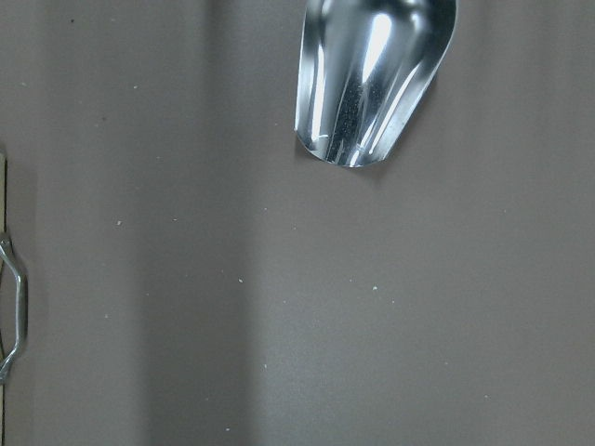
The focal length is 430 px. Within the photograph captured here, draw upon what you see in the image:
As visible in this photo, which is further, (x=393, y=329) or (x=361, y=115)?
(x=393, y=329)

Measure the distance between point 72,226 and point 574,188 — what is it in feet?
1.248

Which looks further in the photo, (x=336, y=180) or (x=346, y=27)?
(x=336, y=180)

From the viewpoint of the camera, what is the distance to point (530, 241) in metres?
0.323

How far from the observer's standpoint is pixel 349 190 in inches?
12.73

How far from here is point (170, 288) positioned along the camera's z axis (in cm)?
33.1

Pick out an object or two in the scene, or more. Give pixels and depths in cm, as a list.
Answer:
- metal scoop (376, 75): 29.0 cm

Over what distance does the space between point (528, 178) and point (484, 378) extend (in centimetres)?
15.6

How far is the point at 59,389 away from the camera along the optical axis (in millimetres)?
338

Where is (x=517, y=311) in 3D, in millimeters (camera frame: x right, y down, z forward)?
(166, 69, 326)

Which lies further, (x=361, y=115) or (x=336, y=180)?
(x=336, y=180)

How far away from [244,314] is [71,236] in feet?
0.481

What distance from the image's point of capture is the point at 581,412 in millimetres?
330

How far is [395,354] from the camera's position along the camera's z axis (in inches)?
13.01

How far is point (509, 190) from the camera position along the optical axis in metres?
0.321

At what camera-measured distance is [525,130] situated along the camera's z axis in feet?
1.042

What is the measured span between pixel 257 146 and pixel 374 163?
0.289 ft

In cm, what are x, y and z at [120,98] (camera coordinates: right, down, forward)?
(-13.4, -9.2, 32.3)
